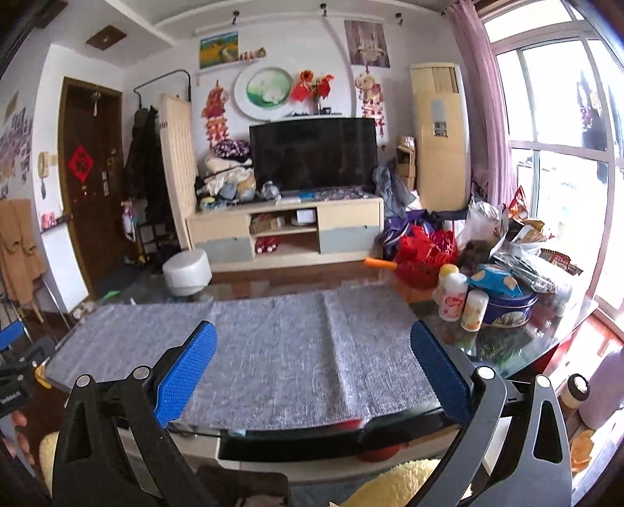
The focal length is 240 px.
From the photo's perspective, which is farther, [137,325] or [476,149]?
[476,149]

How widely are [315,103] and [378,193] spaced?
3.324ft

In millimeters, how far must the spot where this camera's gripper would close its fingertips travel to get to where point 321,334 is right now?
388

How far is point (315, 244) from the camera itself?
190.4 cm

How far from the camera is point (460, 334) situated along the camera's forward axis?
1.401 feet

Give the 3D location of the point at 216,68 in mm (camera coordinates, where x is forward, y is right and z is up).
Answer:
(1641, -907, 1805)

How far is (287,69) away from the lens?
5.605 ft

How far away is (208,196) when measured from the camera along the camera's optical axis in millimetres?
1827

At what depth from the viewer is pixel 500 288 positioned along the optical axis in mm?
384

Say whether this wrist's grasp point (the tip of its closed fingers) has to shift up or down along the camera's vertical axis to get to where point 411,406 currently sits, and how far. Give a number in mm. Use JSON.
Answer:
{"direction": "down", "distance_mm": 196}

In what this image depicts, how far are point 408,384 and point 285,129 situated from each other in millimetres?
2011

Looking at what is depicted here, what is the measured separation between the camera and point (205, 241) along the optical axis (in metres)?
1.719

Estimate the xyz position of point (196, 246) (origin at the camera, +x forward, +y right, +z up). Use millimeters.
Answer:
(1721, -894, 81)

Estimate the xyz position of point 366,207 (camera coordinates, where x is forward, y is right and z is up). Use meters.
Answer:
(1.674, 0.399, 0.353)

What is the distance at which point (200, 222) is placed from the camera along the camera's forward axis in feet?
5.472

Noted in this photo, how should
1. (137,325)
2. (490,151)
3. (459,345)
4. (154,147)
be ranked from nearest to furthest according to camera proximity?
(459,345)
(137,325)
(490,151)
(154,147)

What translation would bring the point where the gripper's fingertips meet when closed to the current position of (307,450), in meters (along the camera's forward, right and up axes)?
(0.151, -0.006, -0.260)

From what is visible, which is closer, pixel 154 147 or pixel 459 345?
pixel 459 345

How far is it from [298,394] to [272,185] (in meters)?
1.734

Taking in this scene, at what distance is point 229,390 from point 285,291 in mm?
366

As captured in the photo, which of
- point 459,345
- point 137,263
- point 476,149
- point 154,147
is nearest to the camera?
point 459,345

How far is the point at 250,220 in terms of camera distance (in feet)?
5.799

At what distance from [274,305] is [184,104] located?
196.5cm

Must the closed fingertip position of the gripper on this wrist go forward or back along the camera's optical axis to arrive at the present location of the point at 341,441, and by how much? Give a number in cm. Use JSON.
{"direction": "forward", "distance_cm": 15.0}

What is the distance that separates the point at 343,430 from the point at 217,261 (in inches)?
66.94

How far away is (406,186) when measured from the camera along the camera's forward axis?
1.798 meters

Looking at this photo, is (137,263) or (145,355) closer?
(145,355)
